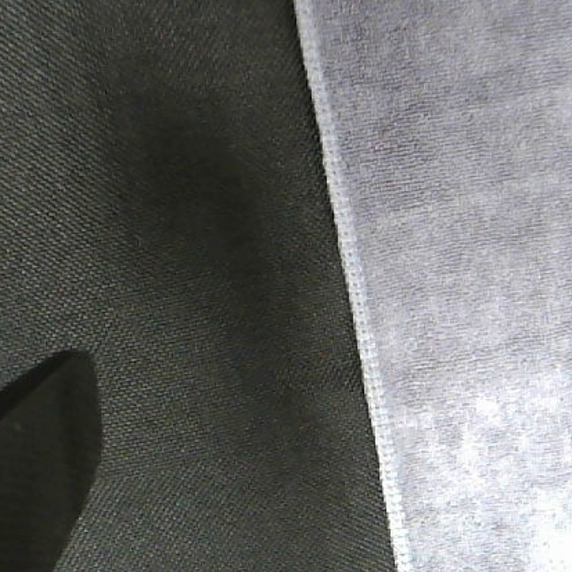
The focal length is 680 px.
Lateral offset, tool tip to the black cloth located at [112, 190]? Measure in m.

left by 0.071 m

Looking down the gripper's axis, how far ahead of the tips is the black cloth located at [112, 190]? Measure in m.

about 0.109 m

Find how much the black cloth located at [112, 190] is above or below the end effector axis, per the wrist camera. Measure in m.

up by 0.003 m

